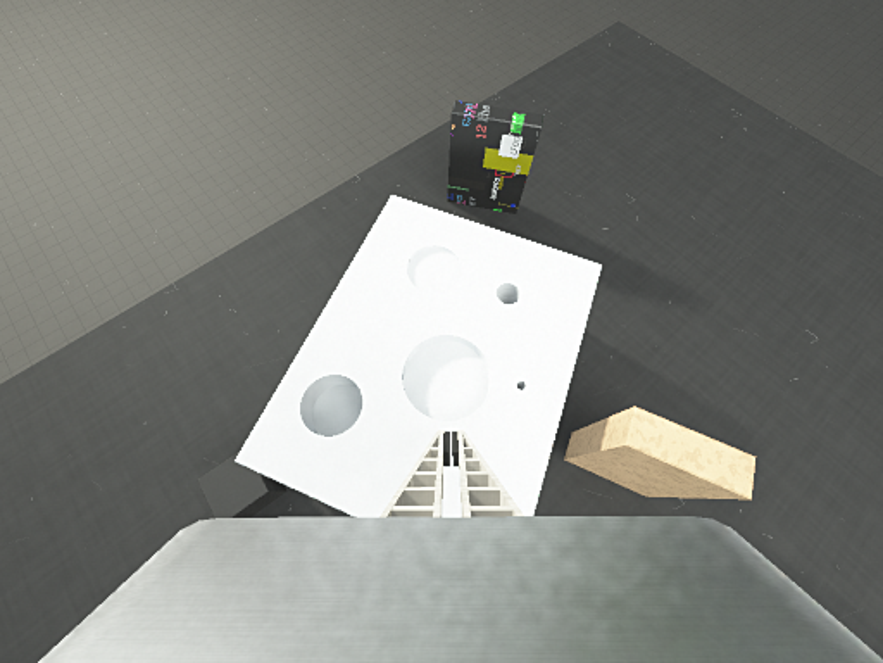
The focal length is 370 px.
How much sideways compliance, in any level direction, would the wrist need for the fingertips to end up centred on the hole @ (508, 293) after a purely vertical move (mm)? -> 92 mm
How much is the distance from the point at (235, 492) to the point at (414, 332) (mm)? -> 138 mm
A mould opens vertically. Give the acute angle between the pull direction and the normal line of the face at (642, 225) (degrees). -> 0°
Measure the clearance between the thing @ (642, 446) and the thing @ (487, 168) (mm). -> 191 mm
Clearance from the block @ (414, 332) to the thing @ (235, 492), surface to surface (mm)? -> 7 mm
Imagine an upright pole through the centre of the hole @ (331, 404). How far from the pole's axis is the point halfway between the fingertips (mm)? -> 62 mm
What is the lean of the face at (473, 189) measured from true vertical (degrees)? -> 0°
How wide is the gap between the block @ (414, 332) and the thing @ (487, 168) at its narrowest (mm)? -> 72 mm
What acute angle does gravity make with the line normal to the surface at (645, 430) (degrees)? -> 0°
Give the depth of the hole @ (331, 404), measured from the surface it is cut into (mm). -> 21 mm
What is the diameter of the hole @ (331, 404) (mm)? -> 32 mm
